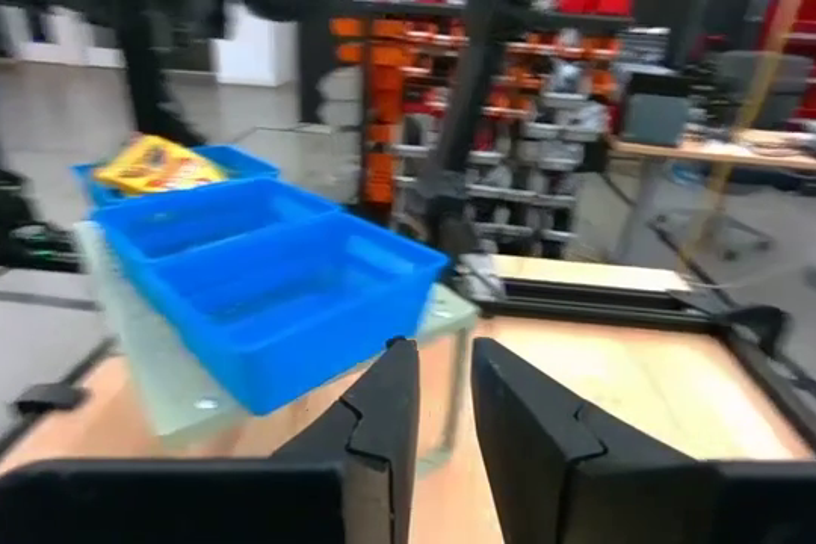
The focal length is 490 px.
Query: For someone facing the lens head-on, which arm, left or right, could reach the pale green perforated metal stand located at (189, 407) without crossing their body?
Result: Right.
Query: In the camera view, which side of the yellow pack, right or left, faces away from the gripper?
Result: Left.
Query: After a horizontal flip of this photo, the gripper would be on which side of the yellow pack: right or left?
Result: Left.
